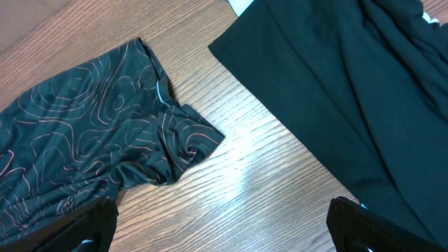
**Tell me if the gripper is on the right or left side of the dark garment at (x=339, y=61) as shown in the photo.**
Left

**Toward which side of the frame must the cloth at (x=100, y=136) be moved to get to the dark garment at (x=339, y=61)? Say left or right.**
Right

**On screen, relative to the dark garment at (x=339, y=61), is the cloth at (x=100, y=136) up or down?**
Down

